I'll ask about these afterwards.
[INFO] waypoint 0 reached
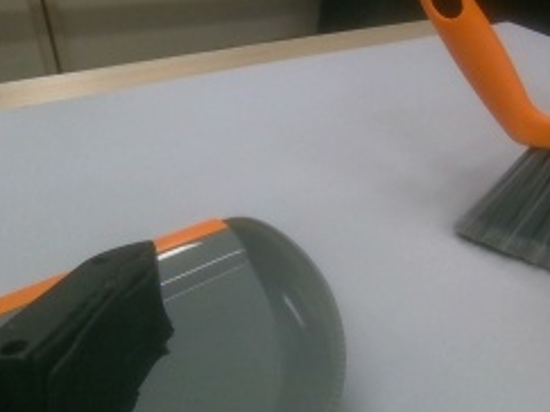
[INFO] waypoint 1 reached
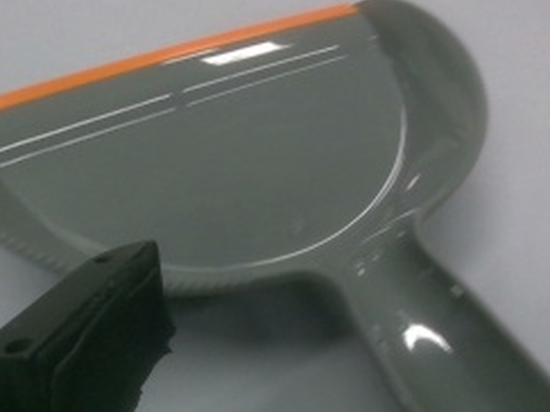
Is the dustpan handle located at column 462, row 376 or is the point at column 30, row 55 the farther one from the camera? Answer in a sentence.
That would be the point at column 30, row 55.
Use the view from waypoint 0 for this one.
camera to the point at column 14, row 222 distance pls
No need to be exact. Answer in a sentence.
It's 266 millimeters away.
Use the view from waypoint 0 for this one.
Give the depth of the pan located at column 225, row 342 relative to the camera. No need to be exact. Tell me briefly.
Roughly 203 millimeters from the viewpoint.
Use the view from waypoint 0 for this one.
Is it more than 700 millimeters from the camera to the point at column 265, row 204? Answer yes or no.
No.
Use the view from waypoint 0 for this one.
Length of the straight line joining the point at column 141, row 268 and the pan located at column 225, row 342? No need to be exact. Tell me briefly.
Somewhere around 126 millimeters.
